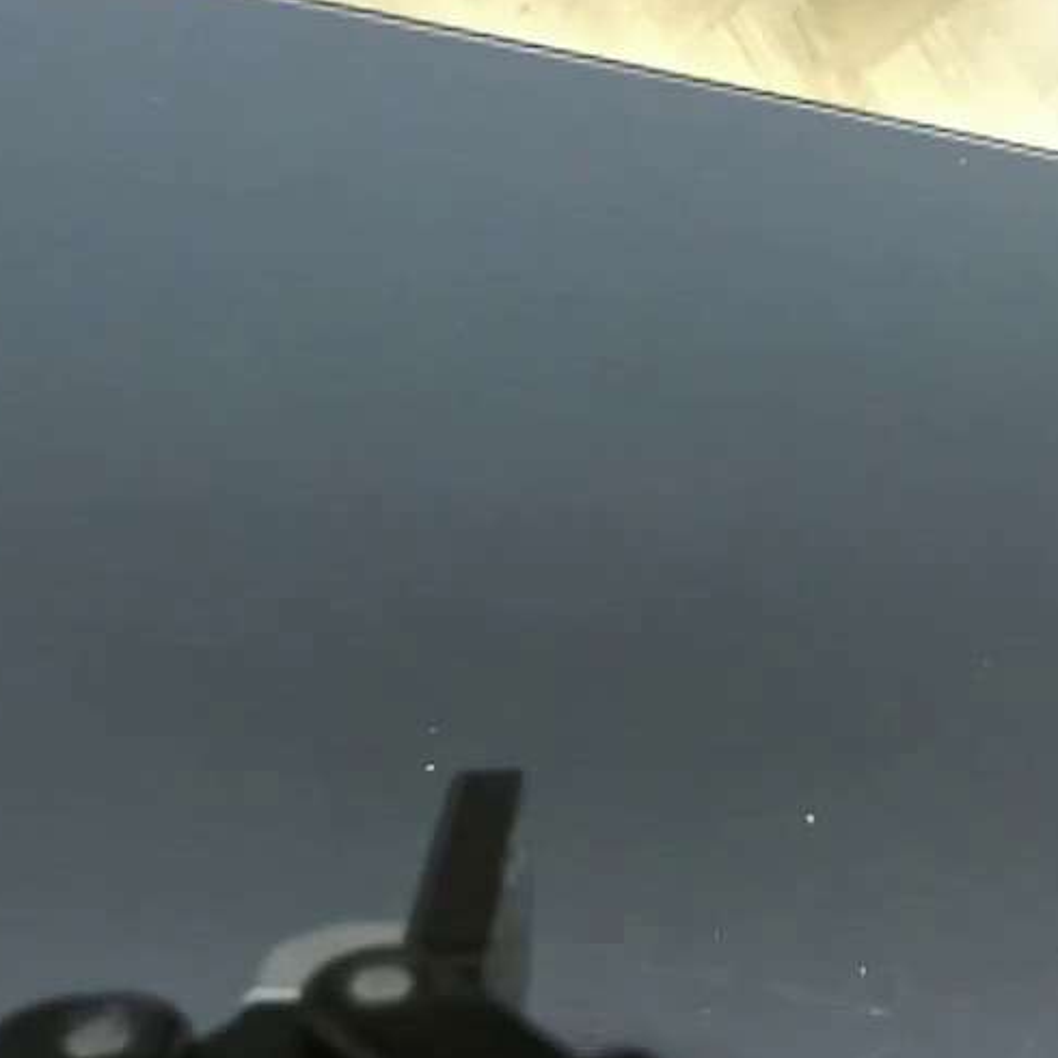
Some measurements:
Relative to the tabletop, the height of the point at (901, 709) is 0 in.
